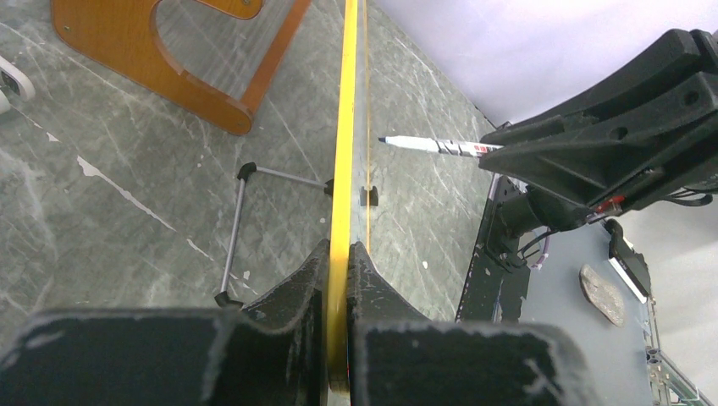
Is the marker at pixel (462, 148) within 36 mm of the gripper's line of approach? Answer yes or no.
no
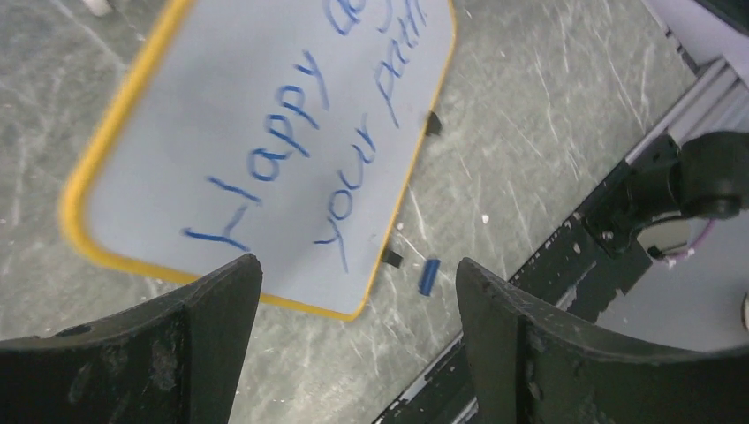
Is the board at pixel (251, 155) within 30 mm of the gripper's line of approach? Answer yes or no.
no
